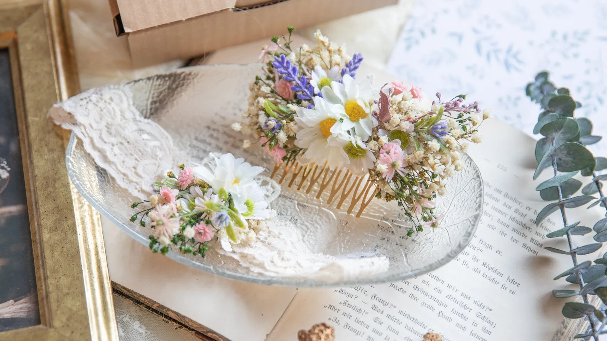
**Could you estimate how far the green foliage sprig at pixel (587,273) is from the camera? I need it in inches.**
Somewhere near 14.2 inches.

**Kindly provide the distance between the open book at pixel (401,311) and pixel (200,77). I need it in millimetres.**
That's roughly 159 millimetres.

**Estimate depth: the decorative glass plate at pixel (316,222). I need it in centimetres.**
It's about 37.8 centimetres away.

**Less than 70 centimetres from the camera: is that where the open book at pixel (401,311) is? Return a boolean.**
true

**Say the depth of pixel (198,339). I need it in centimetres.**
36.9 centimetres from the camera.

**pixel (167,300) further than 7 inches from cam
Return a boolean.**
true

